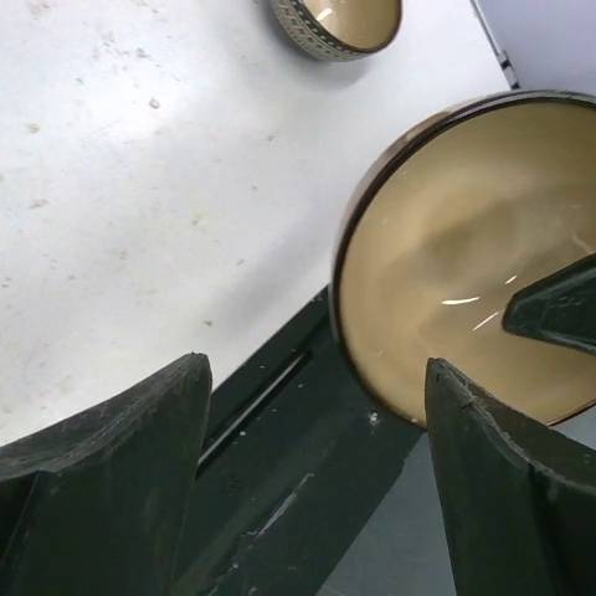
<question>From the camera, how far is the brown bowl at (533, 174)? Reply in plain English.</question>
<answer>From the look of it, the brown bowl at (533, 174) is 189 mm from the camera.</answer>
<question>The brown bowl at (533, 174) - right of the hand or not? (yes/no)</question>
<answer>yes</answer>
